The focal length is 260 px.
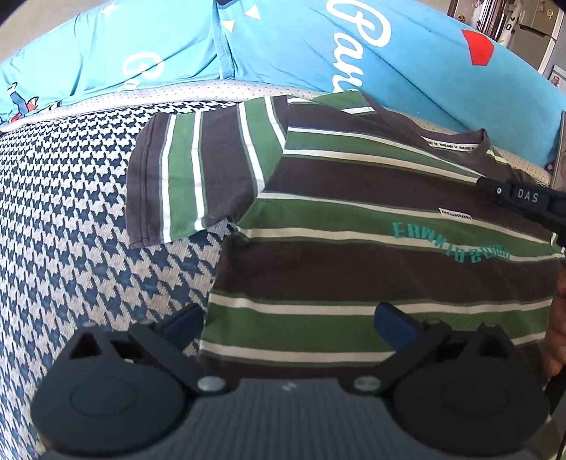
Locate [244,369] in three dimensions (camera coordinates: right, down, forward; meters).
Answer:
(-0.026, 0.073, 0.139)

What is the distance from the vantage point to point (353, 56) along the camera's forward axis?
25.7 cm

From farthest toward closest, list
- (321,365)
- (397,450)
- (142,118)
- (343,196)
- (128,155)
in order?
(142,118)
(128,155)
(343,196)
(321,365)
(397,450)

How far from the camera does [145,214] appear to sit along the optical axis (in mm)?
185

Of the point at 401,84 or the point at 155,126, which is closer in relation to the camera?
the point at 155,126

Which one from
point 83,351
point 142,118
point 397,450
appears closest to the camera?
point 397,450

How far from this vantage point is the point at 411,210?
0.203 meters

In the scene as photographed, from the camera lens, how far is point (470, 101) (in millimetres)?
260

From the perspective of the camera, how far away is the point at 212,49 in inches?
10.17

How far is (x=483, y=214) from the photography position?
0.692 ft

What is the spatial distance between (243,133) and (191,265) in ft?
0.451

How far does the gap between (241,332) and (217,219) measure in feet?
0.266

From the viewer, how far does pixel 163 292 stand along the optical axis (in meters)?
0.166

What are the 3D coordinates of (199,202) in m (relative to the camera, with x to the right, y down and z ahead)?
(-0.069, -0.032, 0.194)

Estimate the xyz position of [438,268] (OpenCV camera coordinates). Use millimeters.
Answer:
(114, 19, 178)

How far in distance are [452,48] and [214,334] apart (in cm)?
40.8

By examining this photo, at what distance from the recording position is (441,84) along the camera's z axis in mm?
257

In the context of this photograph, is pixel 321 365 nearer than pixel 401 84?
Yes

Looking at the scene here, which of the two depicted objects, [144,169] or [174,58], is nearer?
[144,169]

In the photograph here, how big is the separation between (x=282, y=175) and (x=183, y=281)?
0.111 meters

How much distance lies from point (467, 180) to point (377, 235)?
0.147 meters

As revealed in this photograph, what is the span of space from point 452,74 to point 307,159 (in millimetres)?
253

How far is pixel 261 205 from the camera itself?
18.7 centimetres
